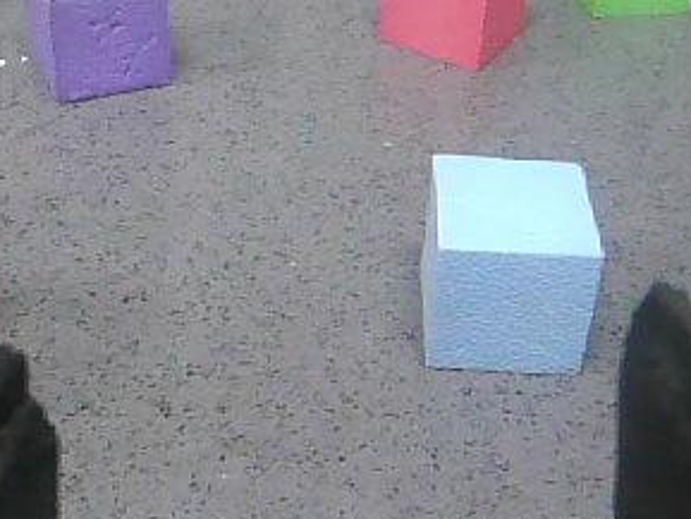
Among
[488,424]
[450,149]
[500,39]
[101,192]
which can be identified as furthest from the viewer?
[500,39]

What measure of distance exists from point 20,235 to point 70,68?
0.362 feet

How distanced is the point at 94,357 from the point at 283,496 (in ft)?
0.317

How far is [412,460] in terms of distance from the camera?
0.414 meters

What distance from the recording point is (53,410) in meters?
0.424

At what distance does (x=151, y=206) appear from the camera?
0.520 meters

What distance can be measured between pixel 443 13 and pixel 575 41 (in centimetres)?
9.0

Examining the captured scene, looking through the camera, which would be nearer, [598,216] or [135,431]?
[135,431]

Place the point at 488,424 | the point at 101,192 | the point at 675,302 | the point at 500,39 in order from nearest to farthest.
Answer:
1. the point at 675,302
2. the point at 488,424
3. the point at 101,192
4. the point at 500,39

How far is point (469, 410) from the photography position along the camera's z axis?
0.434m

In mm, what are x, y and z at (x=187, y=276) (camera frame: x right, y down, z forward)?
(-65, 7, 485)

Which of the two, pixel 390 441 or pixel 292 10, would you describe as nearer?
pixel 390 441

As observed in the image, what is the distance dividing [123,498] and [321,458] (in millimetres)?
68

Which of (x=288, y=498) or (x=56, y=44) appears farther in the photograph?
(x=56, y=44)

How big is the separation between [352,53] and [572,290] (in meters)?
0.259

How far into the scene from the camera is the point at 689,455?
98mm

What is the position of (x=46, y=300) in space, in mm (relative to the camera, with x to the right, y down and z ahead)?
(-118, 16, 469)

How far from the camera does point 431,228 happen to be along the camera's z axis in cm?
44.0

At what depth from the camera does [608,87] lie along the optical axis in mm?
622

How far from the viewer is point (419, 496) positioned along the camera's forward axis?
40.2cm

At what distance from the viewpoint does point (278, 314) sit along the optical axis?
470mm

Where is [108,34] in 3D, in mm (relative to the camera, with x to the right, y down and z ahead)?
(-116, -110, 568)

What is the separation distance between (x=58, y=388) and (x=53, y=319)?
0.038m
